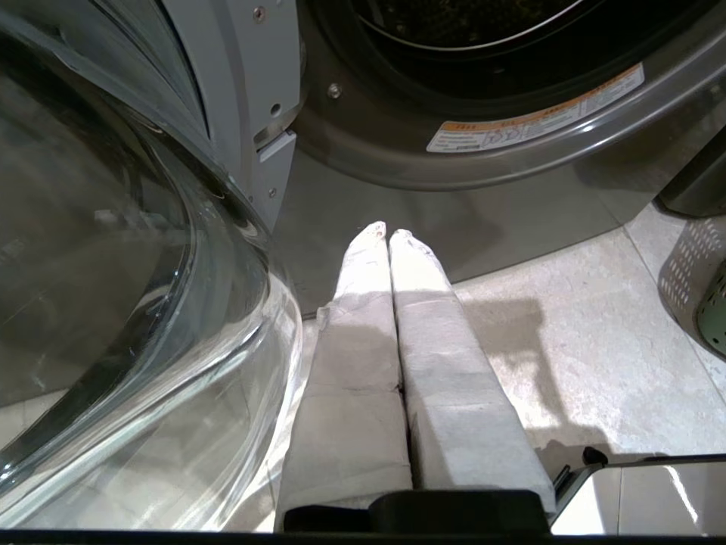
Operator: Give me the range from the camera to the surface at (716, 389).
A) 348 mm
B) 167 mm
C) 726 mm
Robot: C) 726 mm
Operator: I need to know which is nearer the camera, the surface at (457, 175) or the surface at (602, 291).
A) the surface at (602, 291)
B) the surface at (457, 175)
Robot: B) the surface at (457, 175)
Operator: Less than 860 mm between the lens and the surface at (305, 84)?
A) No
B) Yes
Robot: B) Yes
